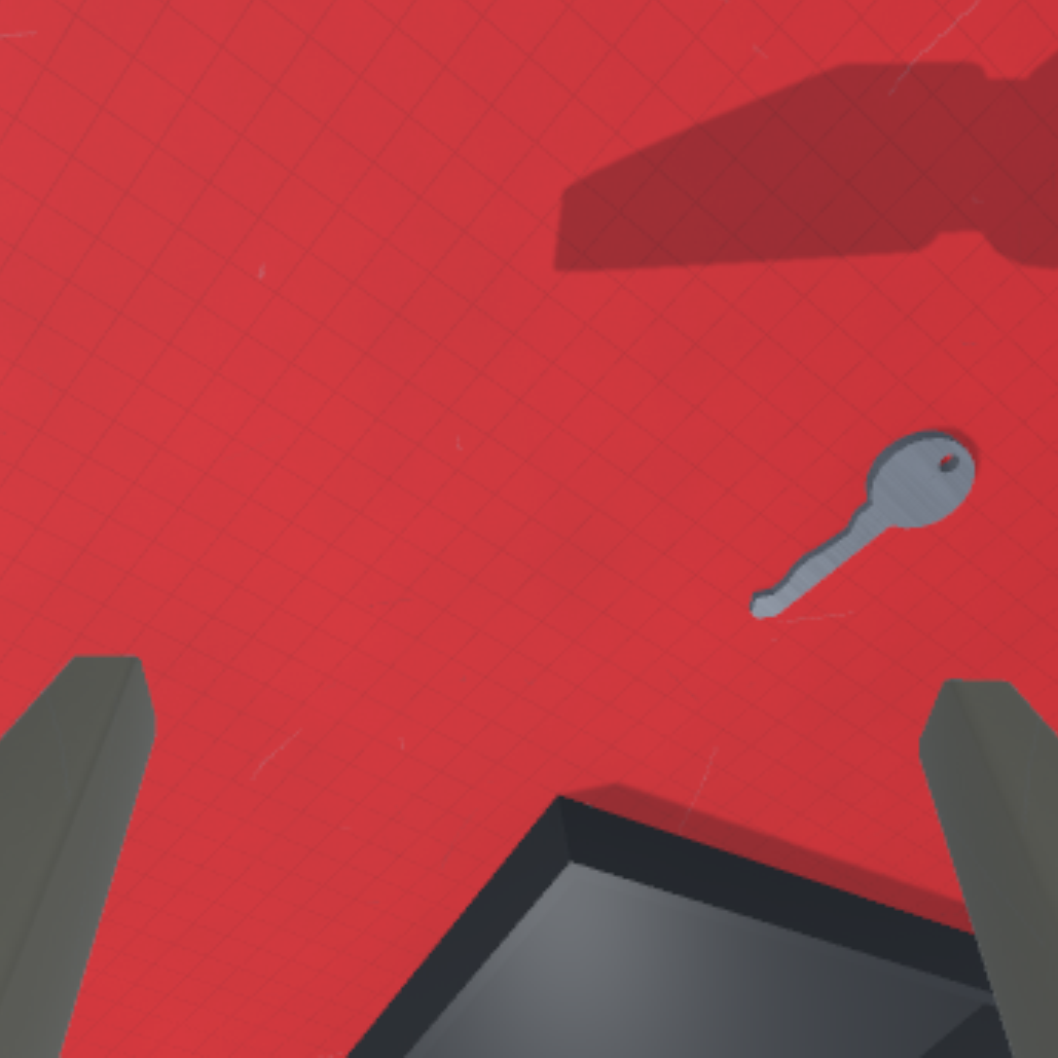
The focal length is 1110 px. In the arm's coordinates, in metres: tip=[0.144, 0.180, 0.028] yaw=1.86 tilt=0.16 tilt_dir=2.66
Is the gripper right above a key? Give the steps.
Key: at (892, 498)
Where the gripper would land: (472, 342)
Gap right in the image ≈ 0.082 m
Gap up in the image ≈ -0.033 m
Image right, in the arm's axes = (cos(yaw), sin(yaw)) = (cos(1.86), sin(1.86)) = (-0.285, 0.958)
Image up, in the arm's axes = (-sin(yaw), cos(yaw)) = (-0.958, -0.285)
Move = gap right * image right + gap up * image up = 0.082 * (-0.285, 0.958) + (-0.033) * (-0.958, -0.285) = (0.008, 0.088) m
Target = tip + move = (0.144, 0.180) + (0.008, 0.088) = (0.152, 0.268) m
Length of the move = sqrt(0.008^2 + 0.088^2) = 0.088 m
Lined up (within 0.02 m)? 0.088 >= 0.02, so no
